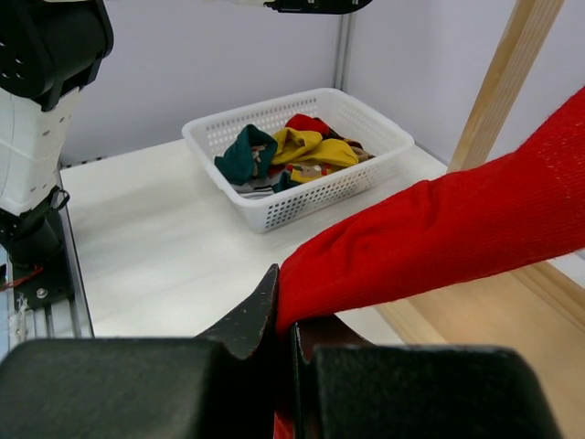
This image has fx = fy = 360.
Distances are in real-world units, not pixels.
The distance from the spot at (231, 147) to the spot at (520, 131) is 51.8 centimetres.
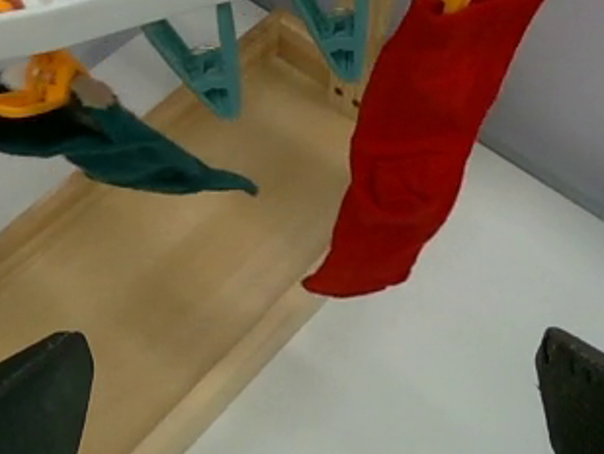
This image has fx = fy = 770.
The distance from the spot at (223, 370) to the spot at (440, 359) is 19.0 centimetres.
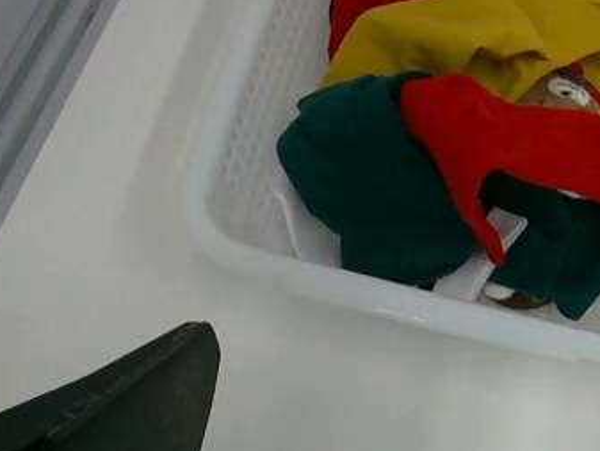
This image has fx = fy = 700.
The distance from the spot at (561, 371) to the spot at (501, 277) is 7.1 centimetres.
